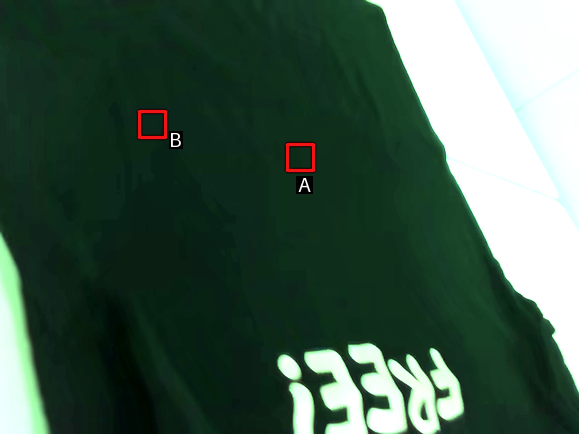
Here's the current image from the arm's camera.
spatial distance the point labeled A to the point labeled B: 0.131m
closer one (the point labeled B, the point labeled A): the point labeled B
